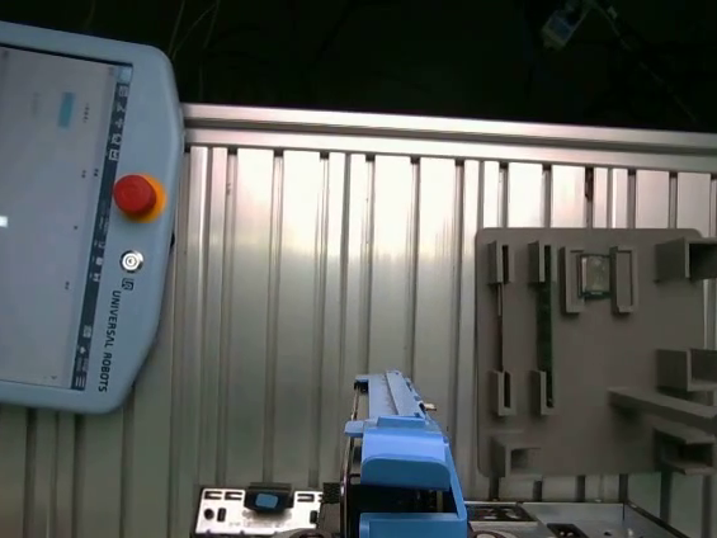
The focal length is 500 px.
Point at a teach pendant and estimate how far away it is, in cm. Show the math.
Position in the image: (43, 216)
Endpoints: (69, 33), (69, 411)
Span in pixels = 411 - 33 = 378 px
Physical span: about 29.8 cm
Depth = focal length * physical span / span in pixels = 500 * 29.8 / 378 = 39.4 cm
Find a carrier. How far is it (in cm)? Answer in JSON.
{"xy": [405, 506], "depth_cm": 11.0}
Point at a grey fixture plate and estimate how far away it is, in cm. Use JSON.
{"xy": [590, 354], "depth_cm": 43.9}
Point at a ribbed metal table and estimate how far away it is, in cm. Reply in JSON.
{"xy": [334, 278], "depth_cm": 43.5}
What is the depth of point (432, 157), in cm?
44.3
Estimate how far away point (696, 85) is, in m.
1.331
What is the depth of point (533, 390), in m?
0.429
